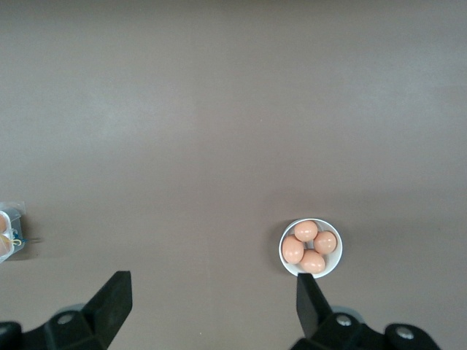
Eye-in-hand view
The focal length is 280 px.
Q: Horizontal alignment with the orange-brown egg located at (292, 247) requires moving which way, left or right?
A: Right for the orange-brown egg located at (292, 247).
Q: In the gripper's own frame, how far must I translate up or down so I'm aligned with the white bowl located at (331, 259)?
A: The gripper should go 14.1 cm down.
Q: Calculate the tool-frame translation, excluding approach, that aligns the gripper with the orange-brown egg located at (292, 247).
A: Move 12.2 cm right and 11.6 cm down.
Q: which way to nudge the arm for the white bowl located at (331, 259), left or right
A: Looks like right.
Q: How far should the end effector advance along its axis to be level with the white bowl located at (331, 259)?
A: 35.6 cm.
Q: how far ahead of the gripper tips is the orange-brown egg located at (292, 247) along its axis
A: Around 35.4 cm forward.
